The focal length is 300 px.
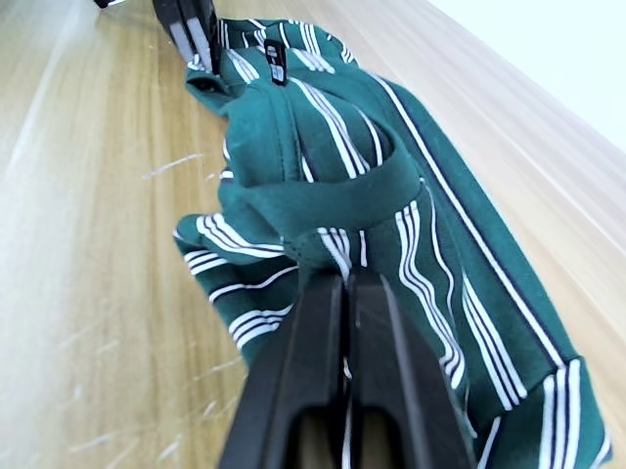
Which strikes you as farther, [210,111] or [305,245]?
[210,111]

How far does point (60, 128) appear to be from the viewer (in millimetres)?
174

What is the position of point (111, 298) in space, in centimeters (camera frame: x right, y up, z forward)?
(-8.6, -2.0, 12.4)

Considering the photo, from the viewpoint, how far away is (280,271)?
116 mm

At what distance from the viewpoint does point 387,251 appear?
119 mm

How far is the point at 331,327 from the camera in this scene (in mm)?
65

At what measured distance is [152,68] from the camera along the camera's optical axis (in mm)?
230

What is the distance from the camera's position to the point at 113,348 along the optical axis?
115 mm

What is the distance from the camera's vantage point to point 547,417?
0.117 meters

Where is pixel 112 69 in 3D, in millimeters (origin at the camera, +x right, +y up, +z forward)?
(-151, 134, 218)

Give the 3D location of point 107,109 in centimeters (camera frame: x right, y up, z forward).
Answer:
(-13.8, 9.2, 19.3)

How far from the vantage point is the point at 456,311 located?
141 millimetres

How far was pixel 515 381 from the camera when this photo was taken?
129 millimetres

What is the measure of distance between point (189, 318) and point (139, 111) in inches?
6.25

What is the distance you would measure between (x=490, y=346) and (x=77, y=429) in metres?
0.164

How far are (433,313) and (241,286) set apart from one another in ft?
0.272

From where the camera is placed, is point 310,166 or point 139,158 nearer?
point 310,166

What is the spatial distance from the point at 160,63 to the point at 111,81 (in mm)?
46

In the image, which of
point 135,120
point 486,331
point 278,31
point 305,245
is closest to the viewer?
point 305,245

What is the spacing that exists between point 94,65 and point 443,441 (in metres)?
0.299

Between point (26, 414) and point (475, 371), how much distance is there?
170 millimetres

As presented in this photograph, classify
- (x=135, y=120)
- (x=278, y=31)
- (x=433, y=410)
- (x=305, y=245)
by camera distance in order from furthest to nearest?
(x=278, y=31), (x=135, y=120), (x=305, y=245), (x=433, y=410)

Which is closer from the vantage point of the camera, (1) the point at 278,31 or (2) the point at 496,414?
(2) the point at 496,414
